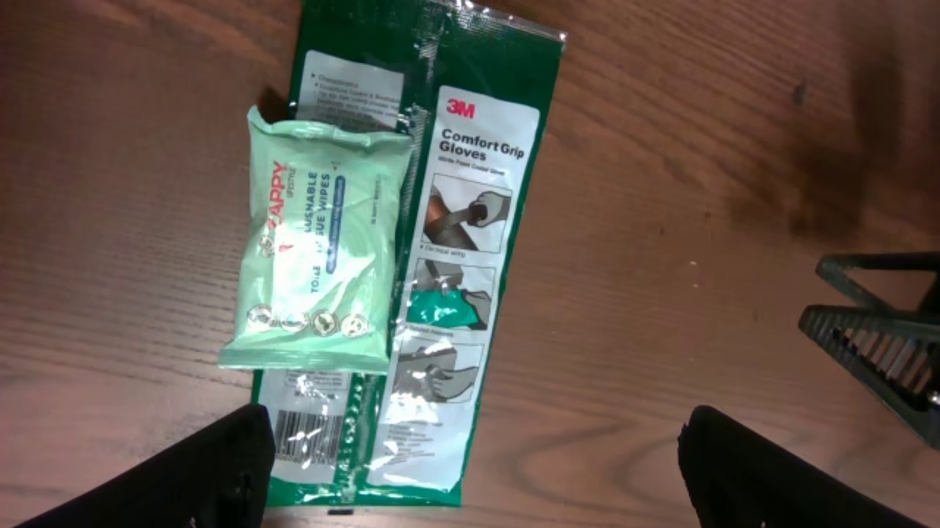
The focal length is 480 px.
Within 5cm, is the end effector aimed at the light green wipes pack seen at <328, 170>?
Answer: no
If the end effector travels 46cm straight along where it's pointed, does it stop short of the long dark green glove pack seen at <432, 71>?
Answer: no
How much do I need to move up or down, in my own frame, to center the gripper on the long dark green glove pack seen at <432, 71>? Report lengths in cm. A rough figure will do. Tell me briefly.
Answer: Looks like 5cm up.
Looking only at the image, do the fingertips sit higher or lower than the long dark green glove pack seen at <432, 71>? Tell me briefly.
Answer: The fingertips are lower in the image.
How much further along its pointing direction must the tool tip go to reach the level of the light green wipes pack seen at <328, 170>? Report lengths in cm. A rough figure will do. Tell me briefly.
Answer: About 15cm along the axis.
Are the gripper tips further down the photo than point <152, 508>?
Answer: No.
